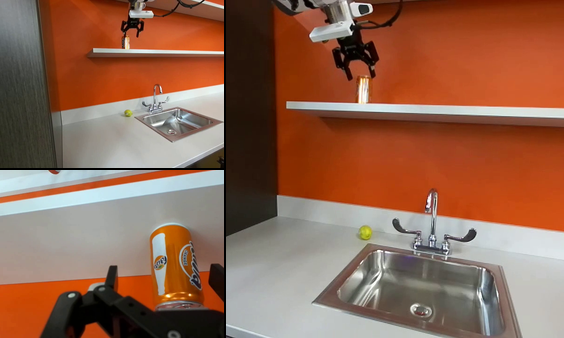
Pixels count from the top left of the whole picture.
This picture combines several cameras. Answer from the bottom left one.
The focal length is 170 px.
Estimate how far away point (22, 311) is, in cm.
37.2
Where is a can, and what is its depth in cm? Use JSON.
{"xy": [173, 263], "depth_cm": 18.5}
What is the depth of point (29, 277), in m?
0.377
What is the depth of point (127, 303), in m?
0.091
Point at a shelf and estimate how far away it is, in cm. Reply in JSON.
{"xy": [62, 240], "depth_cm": 26.1}
